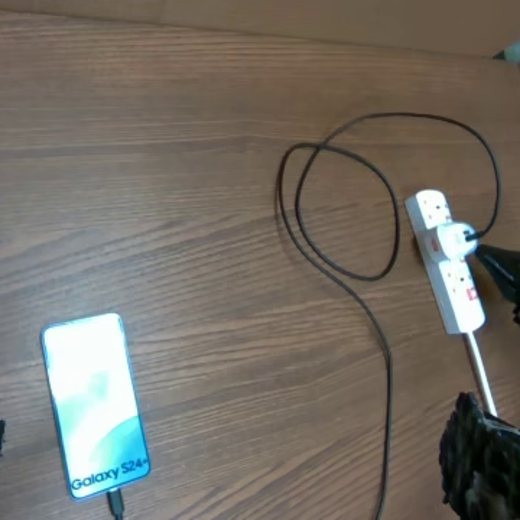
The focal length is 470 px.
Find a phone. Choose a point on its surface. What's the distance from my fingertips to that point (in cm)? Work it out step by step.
Where the fingertips would meet: at (223, 427), depth ≈ 9.5 cm
Phone: at (90, 380), depth ≈ 44.4 cm
Ahead = object depth − fingertip depth = 44.4 − 9.5 = 34.9 cm
Right of the fingertips ≈ -13.0 cm
Down from the fingertips ≈ 8.0 cm
Straight-line distance = √(ahead² + right² + down²) = √(34.9² + (-13.0)² + 8.0²) = 38.1 cm
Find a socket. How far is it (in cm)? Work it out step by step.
Pixel: (439, 233)
Edges: (430, 189), (474, 328)
Apparent span = √((474 − 430)² + (328 − 189)²) = 146 px
Real span ≈ 20.6 cm
Distance = focal length × real span ÷ apparent span = 470 × 20.6 ÷ 146 = 66.3 cm
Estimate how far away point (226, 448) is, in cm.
49.0
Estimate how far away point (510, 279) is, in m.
0.62
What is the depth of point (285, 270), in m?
0.57
